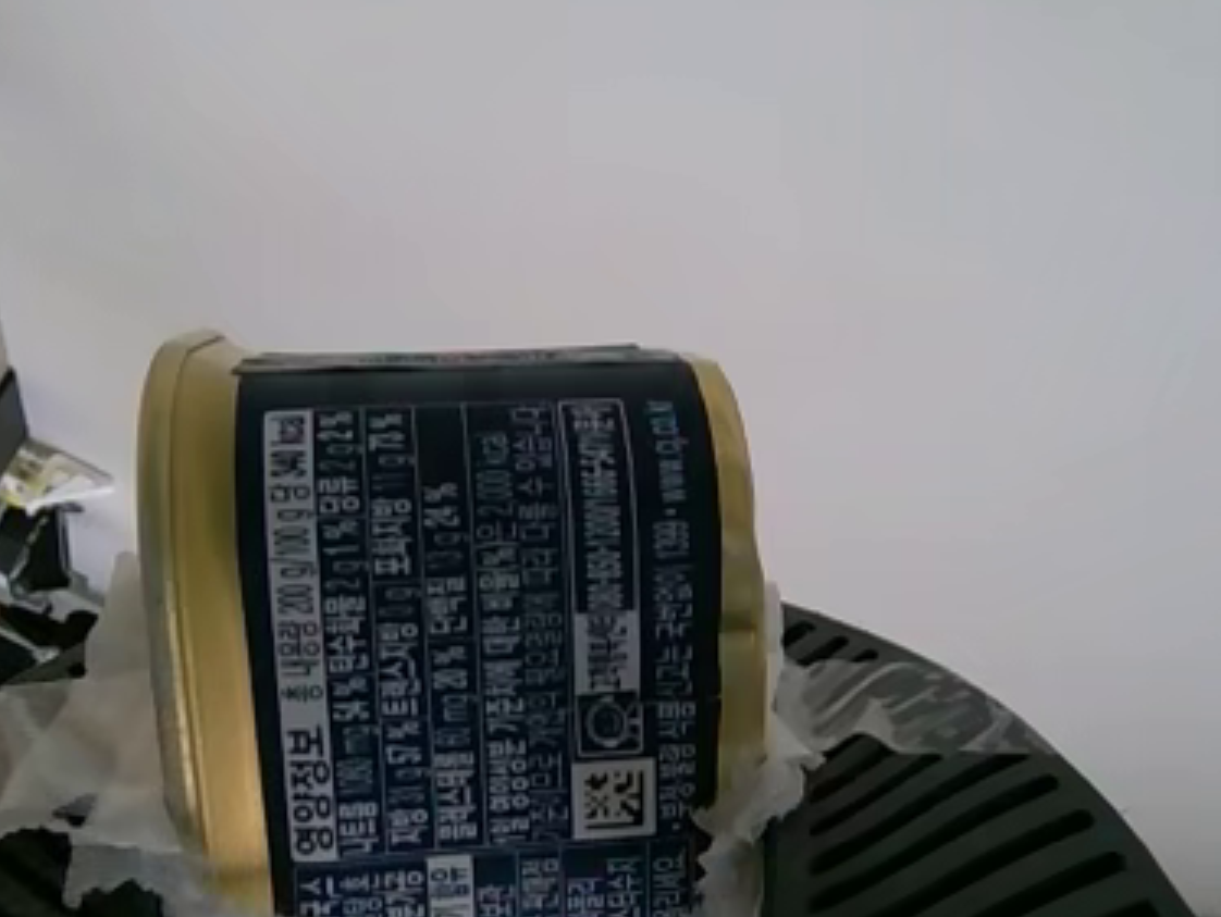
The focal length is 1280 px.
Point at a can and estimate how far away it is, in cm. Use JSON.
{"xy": [455, 582], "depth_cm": 9.6}
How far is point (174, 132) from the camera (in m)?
0.76
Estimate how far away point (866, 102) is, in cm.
60.9
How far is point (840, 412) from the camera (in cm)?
77.6
